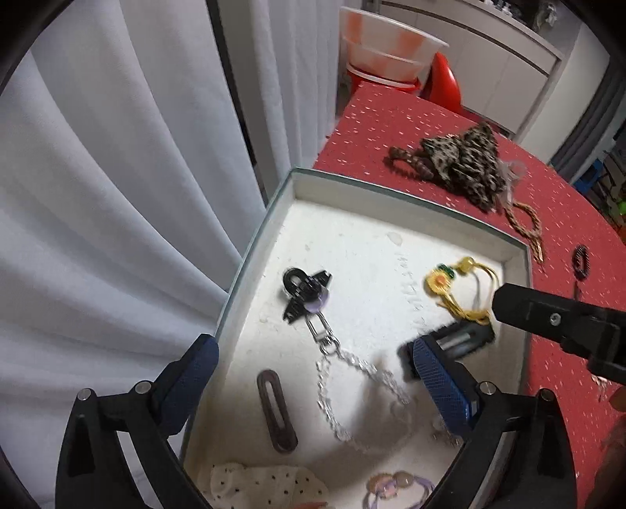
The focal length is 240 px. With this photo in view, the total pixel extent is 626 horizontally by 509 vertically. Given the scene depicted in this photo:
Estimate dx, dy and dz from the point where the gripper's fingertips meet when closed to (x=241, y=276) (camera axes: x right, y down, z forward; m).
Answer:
(-0.044, -0.030, 0.014)

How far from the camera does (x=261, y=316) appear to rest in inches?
6.45

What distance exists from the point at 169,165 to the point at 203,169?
0.086 metres

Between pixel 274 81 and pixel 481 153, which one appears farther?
pixel 274 81

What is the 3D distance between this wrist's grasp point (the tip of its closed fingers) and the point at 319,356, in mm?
33

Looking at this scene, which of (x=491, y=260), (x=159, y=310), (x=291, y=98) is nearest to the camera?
(x=491, y=260)

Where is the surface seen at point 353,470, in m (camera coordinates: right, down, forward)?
(0.026, 0.137, 0.121)

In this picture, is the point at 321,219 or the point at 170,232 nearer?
the point at 321,219

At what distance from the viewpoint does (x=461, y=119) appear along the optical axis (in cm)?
26.8

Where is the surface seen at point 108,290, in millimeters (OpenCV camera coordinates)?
(-229, 25, 197)

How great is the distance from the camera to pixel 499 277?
171 millimetres

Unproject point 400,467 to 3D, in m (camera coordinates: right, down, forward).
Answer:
(0.060, 0.140, 0.119)

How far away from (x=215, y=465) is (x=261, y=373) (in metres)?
0.085

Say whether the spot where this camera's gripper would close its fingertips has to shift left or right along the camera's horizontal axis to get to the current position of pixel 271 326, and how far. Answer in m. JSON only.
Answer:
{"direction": "left", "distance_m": 0.029}

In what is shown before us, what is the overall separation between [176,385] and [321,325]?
4.15 inches

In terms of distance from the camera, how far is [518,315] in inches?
3.21

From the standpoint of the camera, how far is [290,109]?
1.574 ft

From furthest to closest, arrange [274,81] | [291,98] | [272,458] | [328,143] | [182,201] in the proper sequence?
[291,98], [274,81], [182,201], [328,143], [272,458]

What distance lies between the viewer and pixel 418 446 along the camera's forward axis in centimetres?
12.5

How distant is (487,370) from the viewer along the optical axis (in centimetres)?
14.2

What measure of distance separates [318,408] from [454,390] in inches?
3.82

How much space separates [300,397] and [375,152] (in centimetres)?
23.3

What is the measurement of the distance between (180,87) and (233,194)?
8.70 inches

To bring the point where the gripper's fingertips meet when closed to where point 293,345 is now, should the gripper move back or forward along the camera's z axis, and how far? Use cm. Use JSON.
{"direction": "forward", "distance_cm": 2.5}

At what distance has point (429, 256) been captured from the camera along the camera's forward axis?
0.583 ft

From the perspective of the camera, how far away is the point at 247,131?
18.58 inches

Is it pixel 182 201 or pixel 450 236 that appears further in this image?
pixel 182 201
